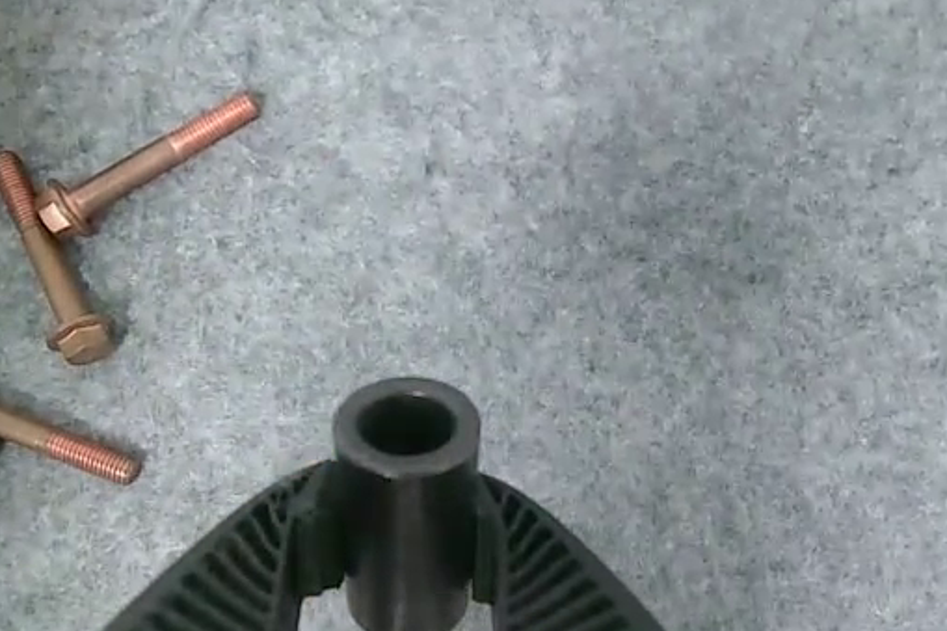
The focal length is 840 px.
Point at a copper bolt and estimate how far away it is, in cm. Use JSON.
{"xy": [66, 207], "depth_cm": 26.0}
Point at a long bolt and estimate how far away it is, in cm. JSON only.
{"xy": [82, 335], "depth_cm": 25.6}
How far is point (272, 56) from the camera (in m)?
0.28
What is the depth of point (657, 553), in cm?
25.8
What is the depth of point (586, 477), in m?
0.26
